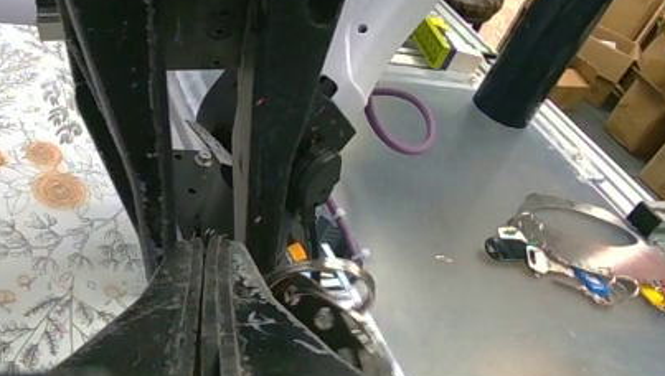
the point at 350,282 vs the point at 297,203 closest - the point at 297,203
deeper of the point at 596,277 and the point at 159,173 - the point at 596,277
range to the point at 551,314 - 60.2 centimetres
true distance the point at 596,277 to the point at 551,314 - 8.7 centimetres
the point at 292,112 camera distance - 15.3 centimetres
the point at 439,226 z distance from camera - 63.6 centimetres
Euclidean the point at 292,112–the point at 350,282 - 38.5 centimetres
